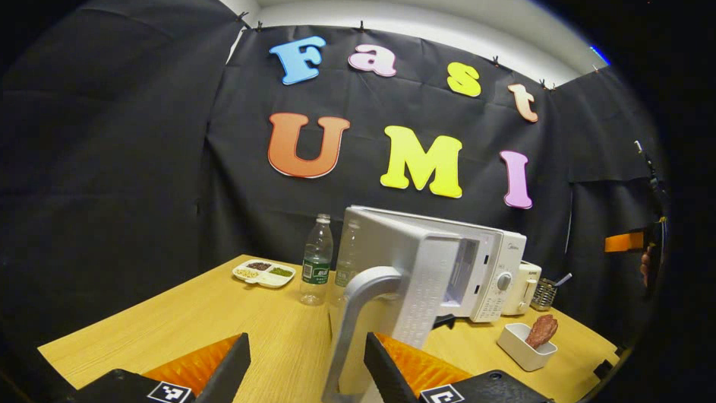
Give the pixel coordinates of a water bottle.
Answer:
(317,258)

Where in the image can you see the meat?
(543, 329)

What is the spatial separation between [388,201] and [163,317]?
0.798 meters

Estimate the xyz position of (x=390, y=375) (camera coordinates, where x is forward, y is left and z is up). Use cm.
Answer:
(8.9, -2.1, -9.3)

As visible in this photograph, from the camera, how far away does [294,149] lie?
2.865ft

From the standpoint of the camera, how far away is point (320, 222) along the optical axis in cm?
50.1

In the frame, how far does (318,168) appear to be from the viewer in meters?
0.882

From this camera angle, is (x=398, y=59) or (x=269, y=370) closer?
(x=269, y=370)

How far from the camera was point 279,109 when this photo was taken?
0.875 metres

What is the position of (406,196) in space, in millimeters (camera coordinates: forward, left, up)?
(908, -184, 24)

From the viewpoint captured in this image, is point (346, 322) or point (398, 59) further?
point (398, 59)

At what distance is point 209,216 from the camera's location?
0.781 m

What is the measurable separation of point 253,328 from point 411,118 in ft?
3.192

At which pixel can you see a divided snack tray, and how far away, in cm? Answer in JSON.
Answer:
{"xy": [265, 273], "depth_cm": 57.1}

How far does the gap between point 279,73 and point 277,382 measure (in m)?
1.146

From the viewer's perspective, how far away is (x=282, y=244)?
0.831 meters

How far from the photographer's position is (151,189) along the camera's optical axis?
0.549 metres

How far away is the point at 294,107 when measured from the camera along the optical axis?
890mm

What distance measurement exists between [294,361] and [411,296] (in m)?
0.242
